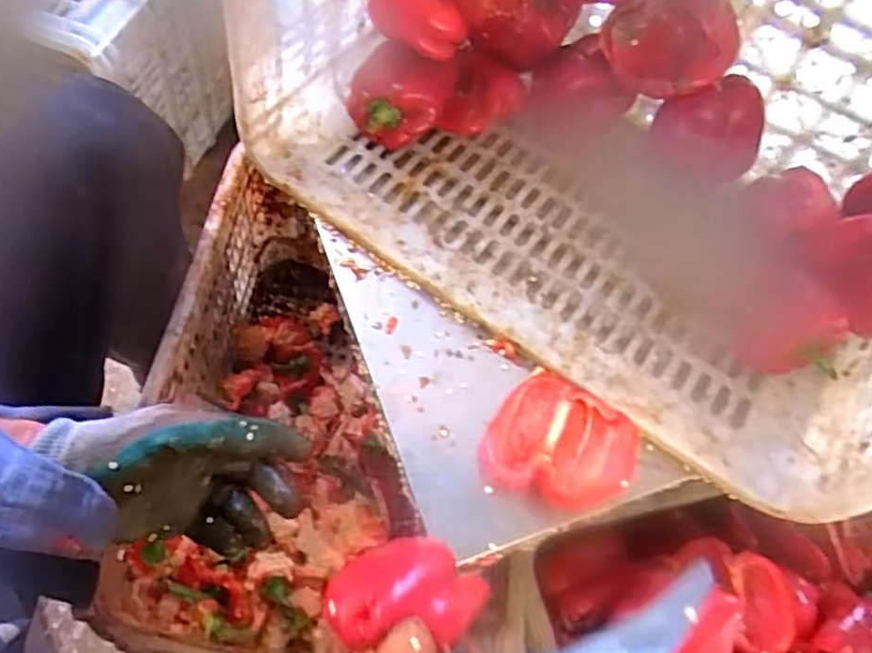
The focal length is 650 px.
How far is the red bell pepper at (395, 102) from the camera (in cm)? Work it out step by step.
Opposite edges: (407, 47), (374, 144)
True size ~ 9.1 cm
Apparent size = sqrt((407 - 374)**2 + (144 - 47)**2) = 102 px
Depth = focal length * true size / apparent size = 650 * 9.1 / 102 = 58.0 cm
